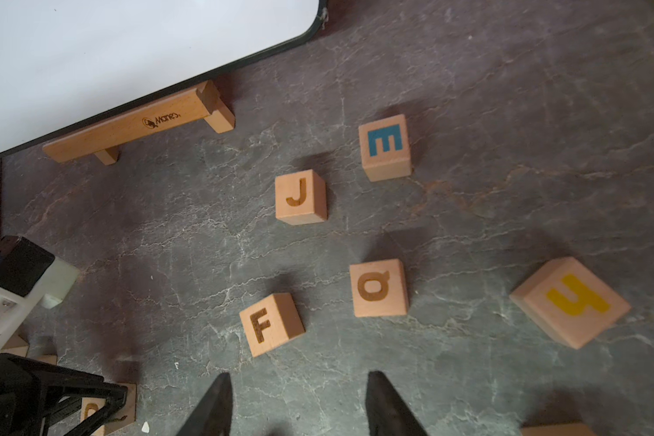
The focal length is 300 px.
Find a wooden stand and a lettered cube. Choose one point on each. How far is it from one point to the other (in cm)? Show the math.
Wooden stand: pixel (197, 103), depth ≈ 22.0 cm
Lettered cube: pixel (378, 278), depth ≈ 17.3 cm
Gap in the image plane ≈ 16.7 cm
Depth gap = 22.0 - 17.3 = 4.7 cm
Straight-line distance = sqrt(gap in the image plane^2 + depth gap^2) = sqrt(16.7^2 + 4.7^2) = 17.3 cm
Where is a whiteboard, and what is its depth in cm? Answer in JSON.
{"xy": [16, 51], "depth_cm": 23.1}
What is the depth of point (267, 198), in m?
0.25
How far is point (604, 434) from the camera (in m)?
0.15
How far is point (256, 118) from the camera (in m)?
0.26
